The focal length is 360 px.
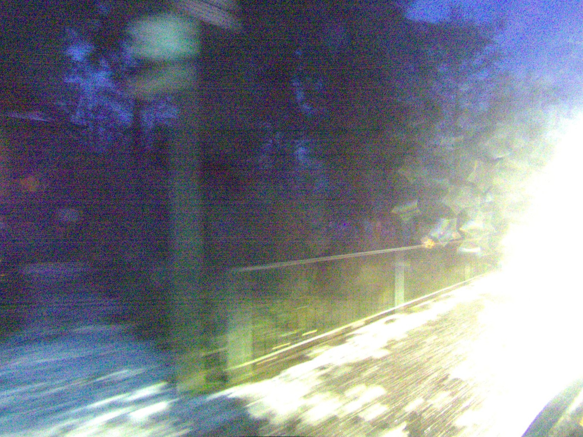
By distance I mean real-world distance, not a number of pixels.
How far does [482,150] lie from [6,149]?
1205 inches

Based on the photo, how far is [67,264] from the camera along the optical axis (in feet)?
25.7

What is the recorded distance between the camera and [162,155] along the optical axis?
25.9ft

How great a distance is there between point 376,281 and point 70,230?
1753 centimetres

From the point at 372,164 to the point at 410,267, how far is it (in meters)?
1.69

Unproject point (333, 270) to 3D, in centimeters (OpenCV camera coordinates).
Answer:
(108, 128, 944)

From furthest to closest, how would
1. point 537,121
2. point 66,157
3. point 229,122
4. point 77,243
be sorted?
point 537,121 > point 66,157 > point 77,243 > point 229,122

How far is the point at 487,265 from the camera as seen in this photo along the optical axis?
28.4 ft

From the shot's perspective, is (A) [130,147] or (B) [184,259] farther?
(A) [130,147]

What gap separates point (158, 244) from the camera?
178 inches

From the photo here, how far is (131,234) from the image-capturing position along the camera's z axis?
17.6 feet

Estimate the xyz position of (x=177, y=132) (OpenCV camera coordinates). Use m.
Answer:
(-2.55, -1.86, 7.96)

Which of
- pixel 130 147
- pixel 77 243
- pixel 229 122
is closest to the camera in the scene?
pixel 229 122

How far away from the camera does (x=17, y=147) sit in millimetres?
11553

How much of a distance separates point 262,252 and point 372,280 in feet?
61.4

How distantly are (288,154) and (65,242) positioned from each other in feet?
20.7

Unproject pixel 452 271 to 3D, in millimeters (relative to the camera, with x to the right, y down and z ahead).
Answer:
(3017, 949, 6964)

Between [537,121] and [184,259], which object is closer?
[184,259]

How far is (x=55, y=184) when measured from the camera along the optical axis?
10175mm

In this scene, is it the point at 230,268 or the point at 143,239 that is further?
the point at 230,268

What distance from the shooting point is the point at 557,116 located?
161 ft

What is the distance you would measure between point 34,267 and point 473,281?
929cm

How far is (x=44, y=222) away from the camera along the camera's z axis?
7992 millimetres
